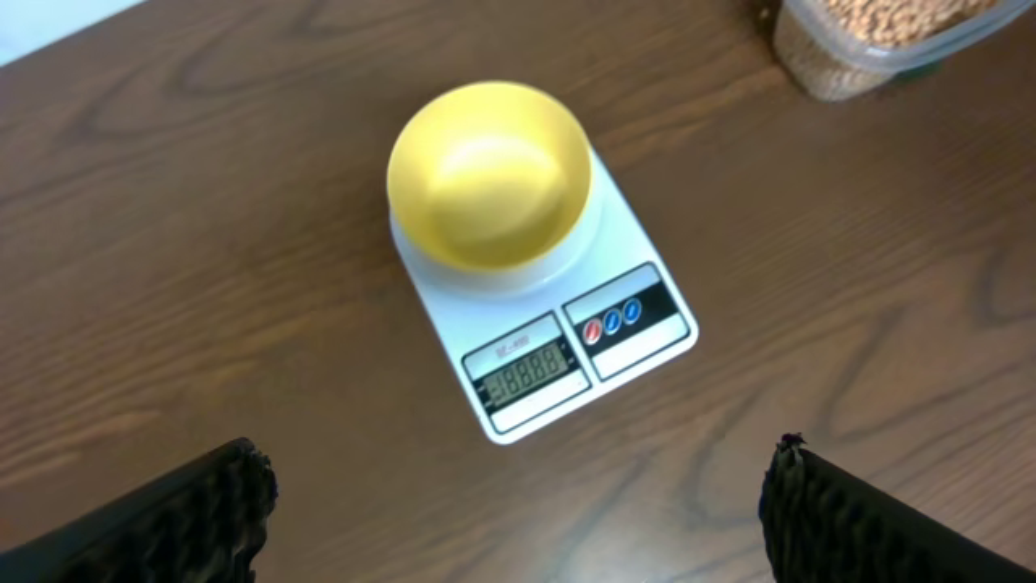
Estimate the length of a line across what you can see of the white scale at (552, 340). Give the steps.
Real size ≈ 15.0 cm
Edge pixels: (440, 336), (645, 234)
Apparent size = sqrt((645 - 440)^2 + (336 - 234)^2) = 229 px
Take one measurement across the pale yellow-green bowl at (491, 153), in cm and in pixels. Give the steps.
Real size ≈ 11.4 cm
Edge pixels: (488, 81), (488, 271)
Apparent size = 271 - 81 = 190 px
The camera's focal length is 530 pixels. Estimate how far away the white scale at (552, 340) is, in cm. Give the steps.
Depth = focal length * real size / apparent size = 530 * 15.0 / 229 = 34.7 cm
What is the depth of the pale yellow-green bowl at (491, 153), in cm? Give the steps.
Depth = focal length * real size / apparent size = 530 * 11.4 / 190 = 31.8 cm
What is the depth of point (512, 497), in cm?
33.2
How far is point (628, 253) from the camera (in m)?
0.347
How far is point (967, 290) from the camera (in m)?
0.349
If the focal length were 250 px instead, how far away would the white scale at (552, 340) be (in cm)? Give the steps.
Depth = focal length * real size / apparent size = 250 * 15.0 / 229 = 16.4 cm
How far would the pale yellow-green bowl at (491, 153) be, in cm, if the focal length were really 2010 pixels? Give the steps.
Depth = focal length * real size / apparent size = 2010 * 11.4 / 190 = 120.6 cm
